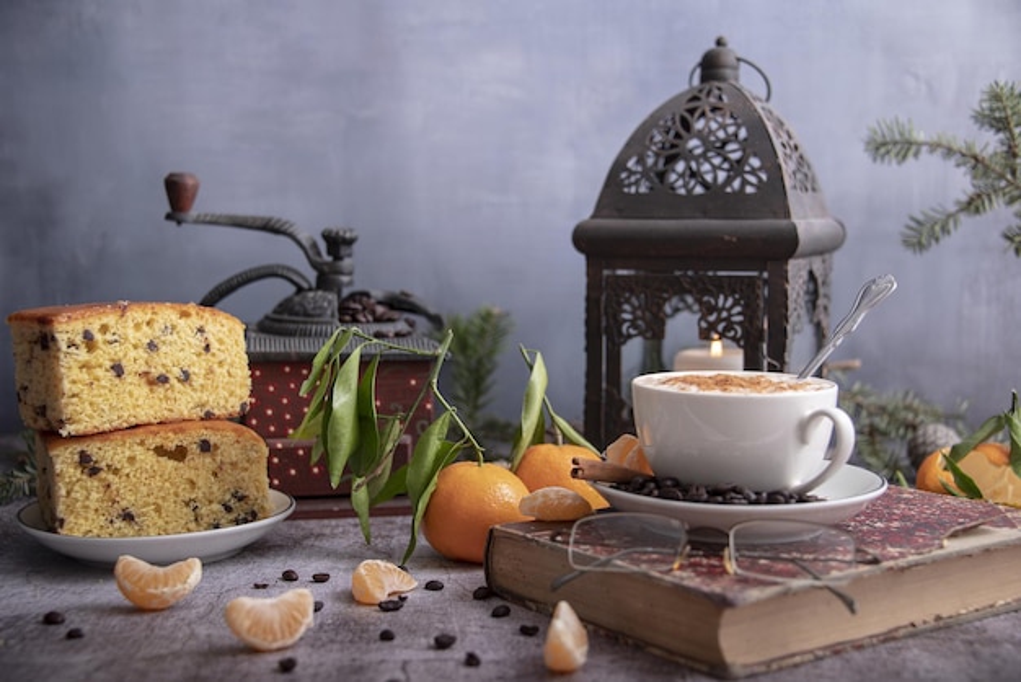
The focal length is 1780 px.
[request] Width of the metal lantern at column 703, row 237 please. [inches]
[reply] 6.0 in
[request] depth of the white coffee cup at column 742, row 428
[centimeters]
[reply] 83.8 cm
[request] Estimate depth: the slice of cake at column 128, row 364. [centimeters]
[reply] 96.3 cm
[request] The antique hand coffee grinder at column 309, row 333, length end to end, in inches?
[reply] 8.7 in
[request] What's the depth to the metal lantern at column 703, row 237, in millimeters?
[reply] 1065 mm
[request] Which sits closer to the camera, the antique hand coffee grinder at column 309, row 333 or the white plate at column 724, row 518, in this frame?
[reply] the white plate
